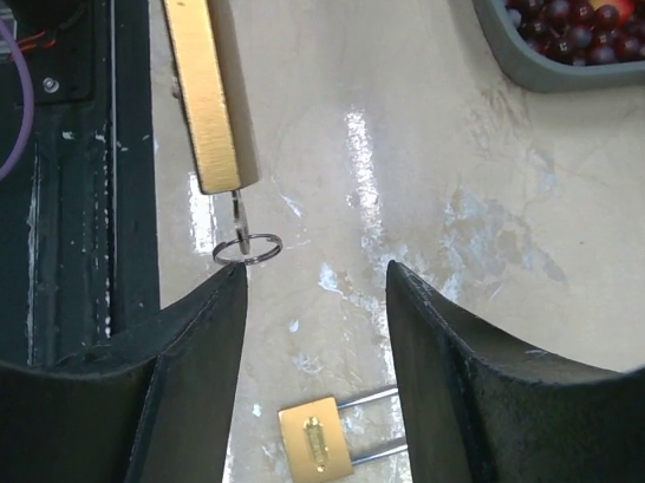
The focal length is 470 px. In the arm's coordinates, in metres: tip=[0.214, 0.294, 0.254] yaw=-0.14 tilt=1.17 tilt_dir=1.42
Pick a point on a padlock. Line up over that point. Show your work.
Padlock: at (319, 457)
Where the gripper would land: (313, 324)
Gap right in the picture: about 0.004 m
Gap up in the picture: about -0.096 m
Picture right, in the arm's axes = (cos(yaw), sin(yaw)) = (cos(-0.14), sin(-0.14)) = (0.990, -0.140)
Picture up, in the arm's axes = (-sin(yaw), cos(yaw)) = (0.140, 0.990)
Move = gap right * picture right + gap up * picture up = 0.004 * (0.990, -0.140) + (-0.096) * (0.140, 0.990) = (-0.009, -0.096) m
Target = tip + move = (0.214, 0.294) + (-0.009, -0.096) = (0.205, 0.198) m
Length of the move = sqrt((-0.009)^2 + (-0.096)^2) = 0.096 m
Already lined up (within 0.02 m)? 0.096 >= 0.02, so no
